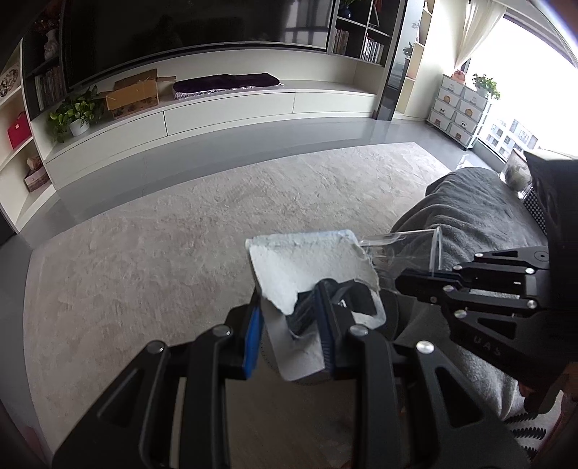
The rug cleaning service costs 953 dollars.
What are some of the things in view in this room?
A large dark screen, a long white cabinet, potted plants, a cardboard box, a beige rug, grey fabric and a black gripper are in view.

How long would a straight line from the long white cabinet at (217, 115) to the point at (307, 263) be in centimeters?
Roughly 139.3 cm.

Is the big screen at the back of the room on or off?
Off

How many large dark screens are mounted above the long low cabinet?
Just one

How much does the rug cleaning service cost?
The rug cleaning service costs 953 dollars.

What's the depth of the point at (307, 263) in this frame in centimeters?
Roughly 12.2 cm.

